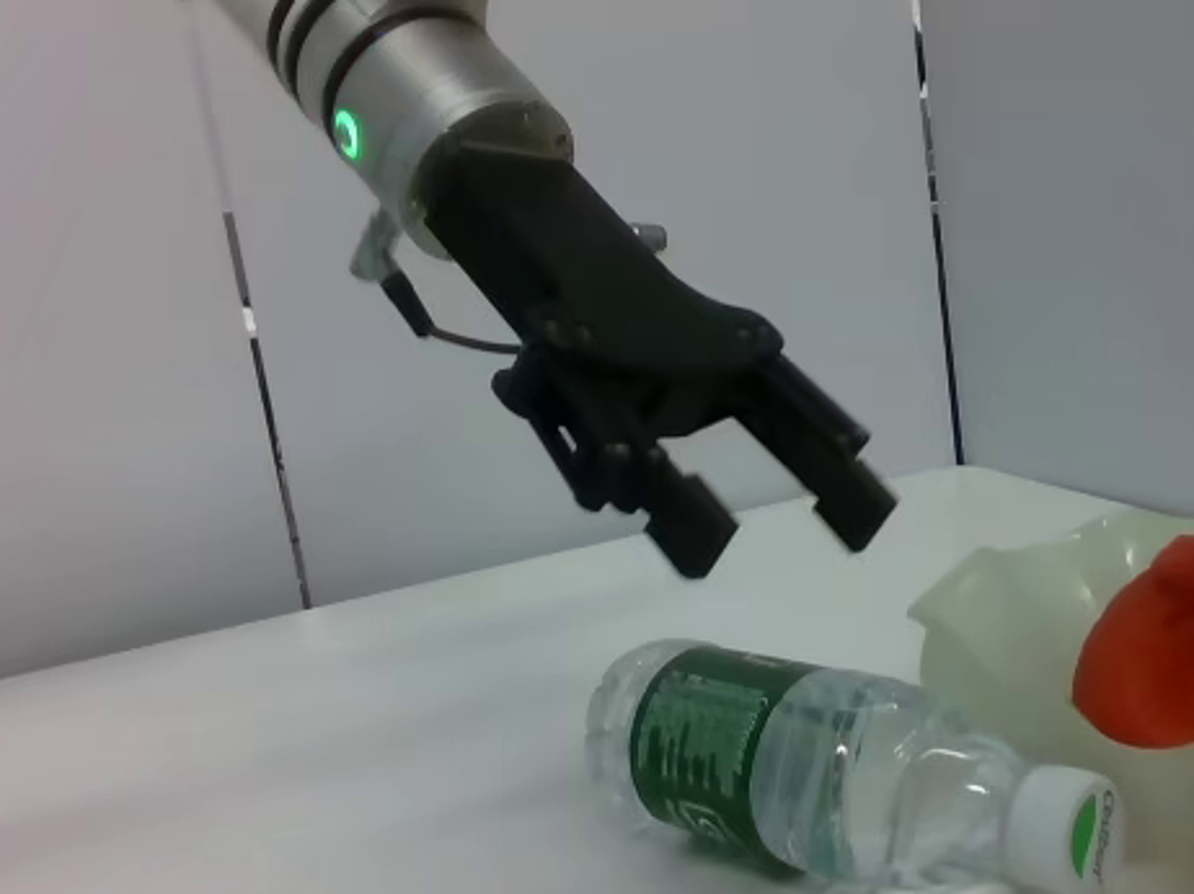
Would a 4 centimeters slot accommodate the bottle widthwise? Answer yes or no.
No
